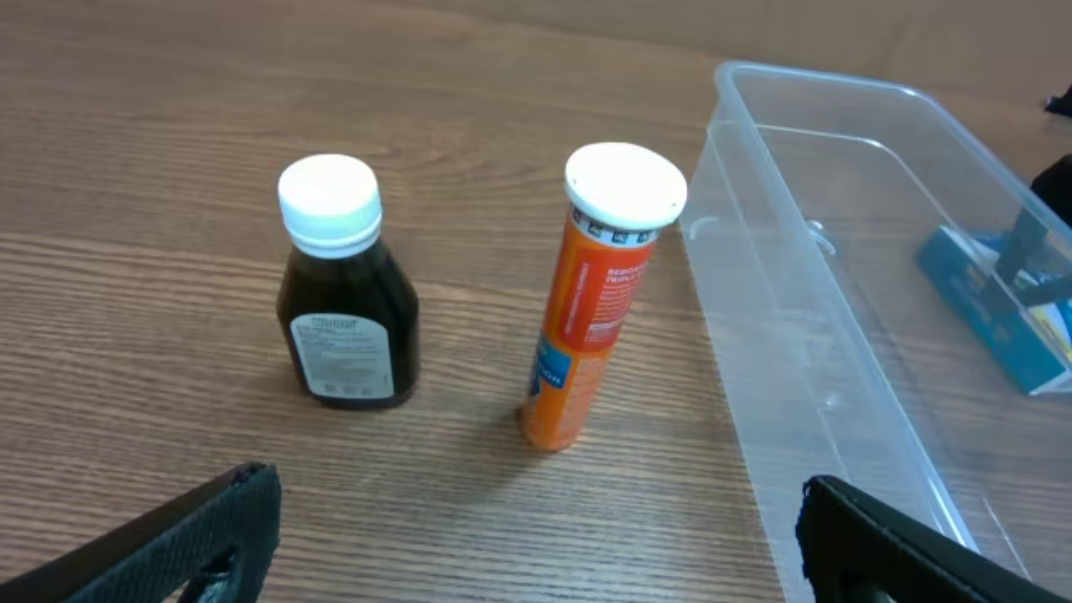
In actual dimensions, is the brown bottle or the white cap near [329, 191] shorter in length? white cap
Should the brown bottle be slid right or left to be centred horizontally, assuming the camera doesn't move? right
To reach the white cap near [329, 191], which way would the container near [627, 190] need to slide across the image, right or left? left
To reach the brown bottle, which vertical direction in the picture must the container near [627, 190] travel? down
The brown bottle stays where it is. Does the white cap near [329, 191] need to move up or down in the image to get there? down
